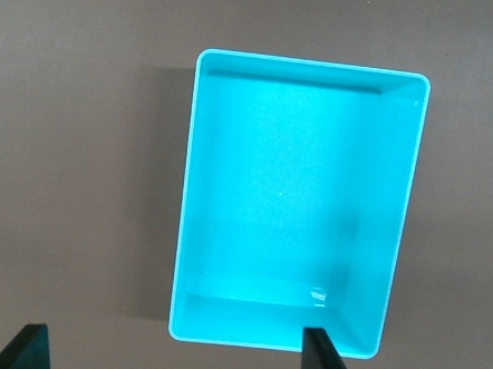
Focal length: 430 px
Quick one: is the turquoise bin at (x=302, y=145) leftward of the tool tip? True or false?
=> false
Along the gripper's forward direction, how far do the fingertips have left to the turquoise bin? Measure in inches.
=> 15.6 in
What is the up/down distance the TCP must travel in the tool frame to align with the turquoise bin? Measure in inches.
=> 2.3 in up
